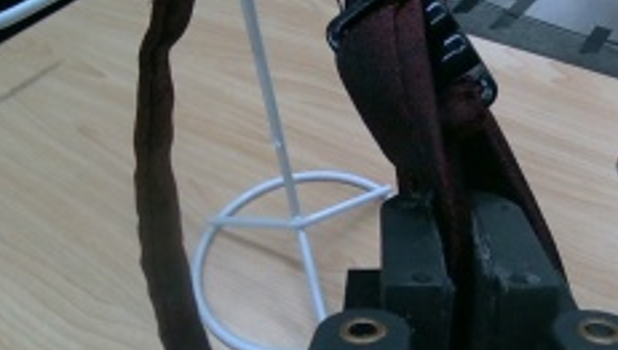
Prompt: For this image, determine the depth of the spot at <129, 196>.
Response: Its depth is about 408 mm.

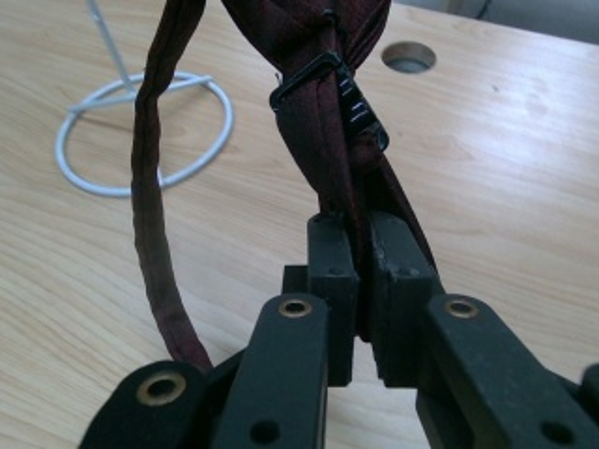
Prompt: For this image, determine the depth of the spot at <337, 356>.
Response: Its depth is about 82 mm.

